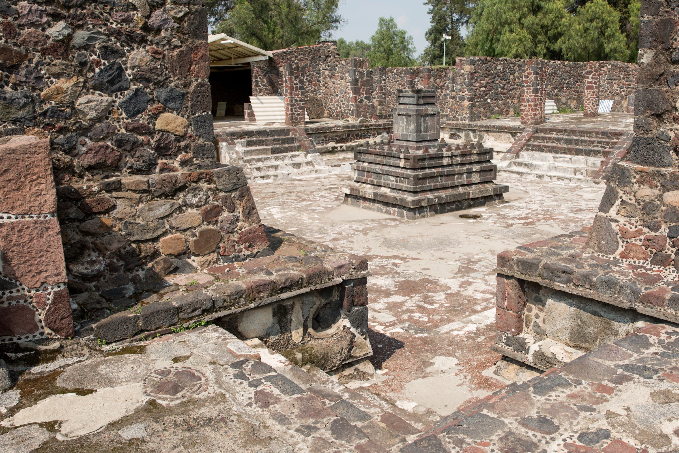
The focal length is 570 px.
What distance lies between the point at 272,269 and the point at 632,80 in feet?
75.3

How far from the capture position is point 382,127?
1780 centimetres

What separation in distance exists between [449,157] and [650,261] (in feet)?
20.5

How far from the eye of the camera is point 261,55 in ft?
72.0

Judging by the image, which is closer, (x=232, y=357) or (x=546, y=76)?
(x=232, y=357)

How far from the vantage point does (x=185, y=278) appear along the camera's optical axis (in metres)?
3.63

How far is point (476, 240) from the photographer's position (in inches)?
301

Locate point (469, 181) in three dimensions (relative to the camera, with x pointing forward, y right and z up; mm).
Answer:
(9984, 2295, 791)

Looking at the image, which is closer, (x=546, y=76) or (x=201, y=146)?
(x=201, y=146)

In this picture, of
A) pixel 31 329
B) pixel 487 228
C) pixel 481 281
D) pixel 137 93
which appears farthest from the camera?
pixel 487 228

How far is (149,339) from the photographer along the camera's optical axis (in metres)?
3.08

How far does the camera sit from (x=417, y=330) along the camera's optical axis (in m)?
4.88

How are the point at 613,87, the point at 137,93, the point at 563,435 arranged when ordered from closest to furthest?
the point at 563,435 → the point at 137,93 → the point at 613,87

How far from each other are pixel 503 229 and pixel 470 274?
7.33 feet

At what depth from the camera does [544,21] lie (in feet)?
87.1

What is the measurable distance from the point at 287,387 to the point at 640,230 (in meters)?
2.67

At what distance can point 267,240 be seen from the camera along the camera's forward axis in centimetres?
411

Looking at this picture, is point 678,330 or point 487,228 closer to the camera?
point 678,330

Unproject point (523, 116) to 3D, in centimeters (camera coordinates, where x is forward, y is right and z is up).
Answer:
(1541, 501, 299)

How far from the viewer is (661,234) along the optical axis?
373 cm

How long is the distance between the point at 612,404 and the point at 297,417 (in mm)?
1385

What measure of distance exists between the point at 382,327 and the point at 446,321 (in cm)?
59

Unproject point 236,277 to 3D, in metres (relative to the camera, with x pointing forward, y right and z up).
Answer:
(3.54, -0.65, -0.32)
